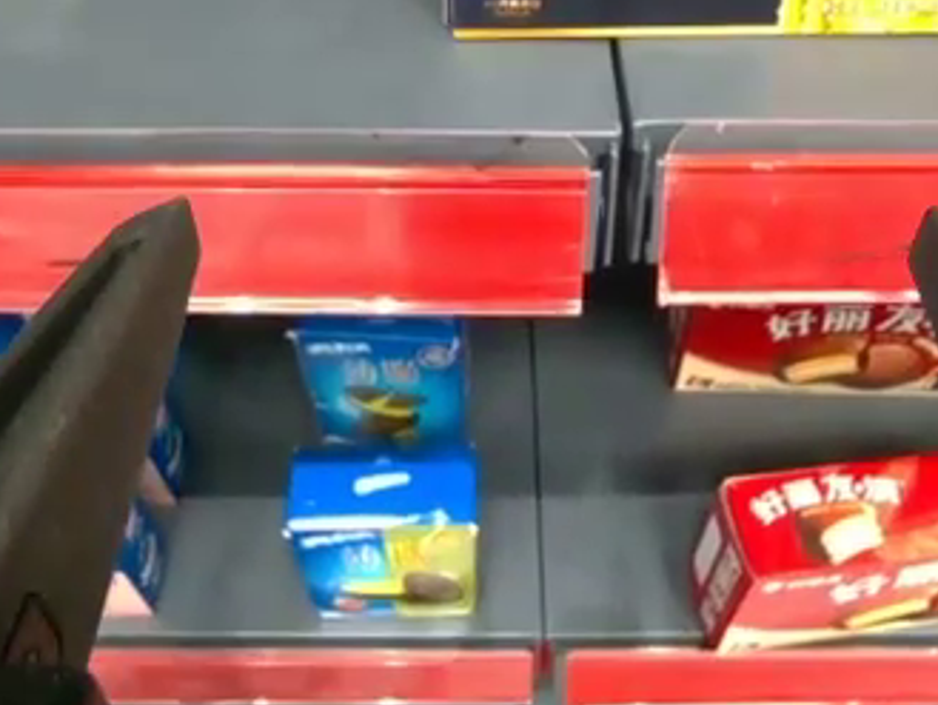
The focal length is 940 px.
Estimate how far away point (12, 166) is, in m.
0.237
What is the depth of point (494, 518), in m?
0.579
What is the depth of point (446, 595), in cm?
51.1
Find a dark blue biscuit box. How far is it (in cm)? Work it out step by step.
Pixel: (380, 361)
Edges: (306, 382), (466, 382)
Size in pixels = 466 − 306 = 160 px
Actual size ≈ 9.4 cm
Depth = focal length × actual size ÷ size in pixels = 940 × 9.4 ÷ 160 = 55.2 cm
